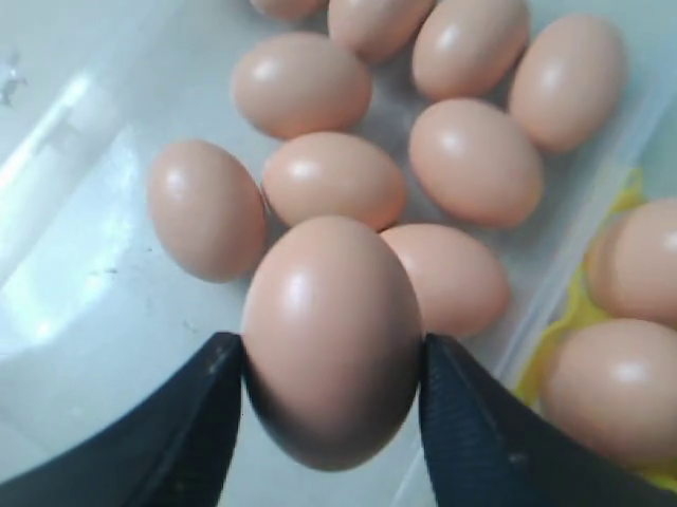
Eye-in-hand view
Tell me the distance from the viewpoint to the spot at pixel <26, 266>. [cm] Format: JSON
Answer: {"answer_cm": 23.0}
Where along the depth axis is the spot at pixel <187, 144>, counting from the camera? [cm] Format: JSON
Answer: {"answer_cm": 19.5}
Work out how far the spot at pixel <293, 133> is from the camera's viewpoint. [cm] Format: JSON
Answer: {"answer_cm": 20.5}
